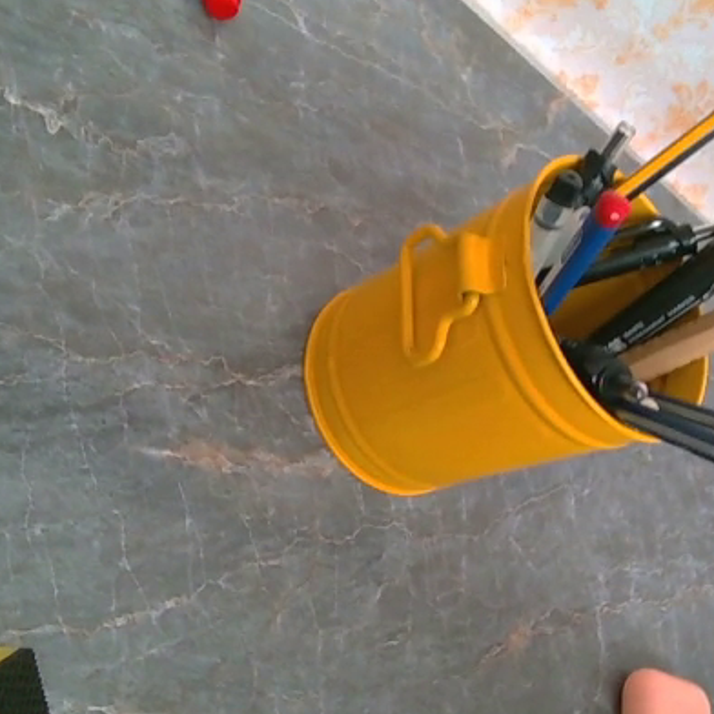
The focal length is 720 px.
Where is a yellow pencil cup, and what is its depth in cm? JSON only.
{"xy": [441, 385], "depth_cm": 22.4}
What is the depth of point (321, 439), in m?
0.278
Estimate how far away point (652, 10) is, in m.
0.442
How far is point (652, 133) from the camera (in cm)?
52.7
